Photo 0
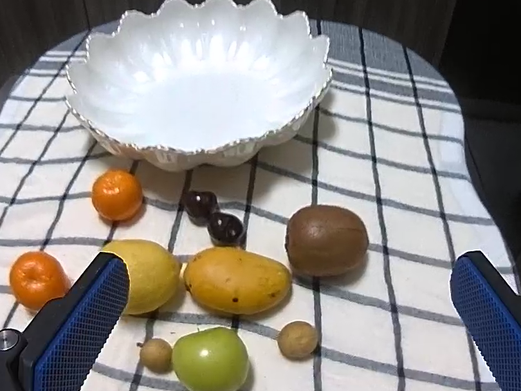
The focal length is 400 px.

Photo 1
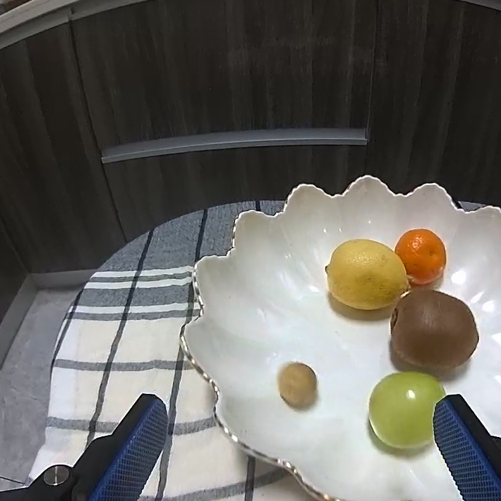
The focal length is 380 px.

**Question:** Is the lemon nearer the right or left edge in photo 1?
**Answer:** right

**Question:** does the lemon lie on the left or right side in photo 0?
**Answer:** left

